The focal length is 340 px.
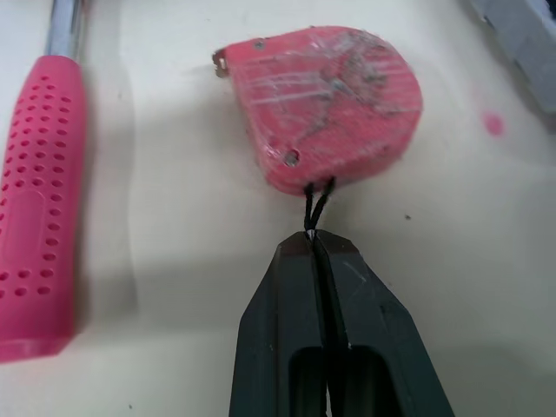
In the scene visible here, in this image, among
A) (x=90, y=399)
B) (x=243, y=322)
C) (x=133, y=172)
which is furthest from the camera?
(x=133, y=172)

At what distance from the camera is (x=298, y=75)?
0.343 ft

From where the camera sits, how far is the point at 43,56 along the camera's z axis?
0.394 ft

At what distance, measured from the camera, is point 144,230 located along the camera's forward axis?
0.343 ft

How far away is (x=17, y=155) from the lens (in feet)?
0.33

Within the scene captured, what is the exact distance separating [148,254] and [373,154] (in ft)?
0.23

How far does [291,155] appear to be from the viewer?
95 mm

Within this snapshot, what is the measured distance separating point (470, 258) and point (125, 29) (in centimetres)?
14.8

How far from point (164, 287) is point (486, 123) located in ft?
0.38

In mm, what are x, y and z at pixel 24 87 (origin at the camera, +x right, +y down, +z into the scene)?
(-85, -41, 113)

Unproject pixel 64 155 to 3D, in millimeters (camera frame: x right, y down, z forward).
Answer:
(-68, -17, 107)

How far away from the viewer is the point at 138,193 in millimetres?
109

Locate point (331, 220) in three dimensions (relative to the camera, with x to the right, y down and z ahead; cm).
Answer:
(1.5, 0.3, 10.4)

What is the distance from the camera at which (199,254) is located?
0.333 ft

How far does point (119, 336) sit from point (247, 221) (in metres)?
0.05

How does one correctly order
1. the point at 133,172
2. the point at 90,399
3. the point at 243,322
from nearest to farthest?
the point at 243,322
the point at 90,399
the point at 133,172

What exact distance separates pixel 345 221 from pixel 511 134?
0.206ft

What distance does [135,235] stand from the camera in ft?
0.34

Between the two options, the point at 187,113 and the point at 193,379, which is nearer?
the point at 193,379

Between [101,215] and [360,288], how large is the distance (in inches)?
3.25

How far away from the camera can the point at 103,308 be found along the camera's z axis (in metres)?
0.10

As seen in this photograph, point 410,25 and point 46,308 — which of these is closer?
point 46,308

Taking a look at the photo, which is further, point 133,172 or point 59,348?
point 133,172
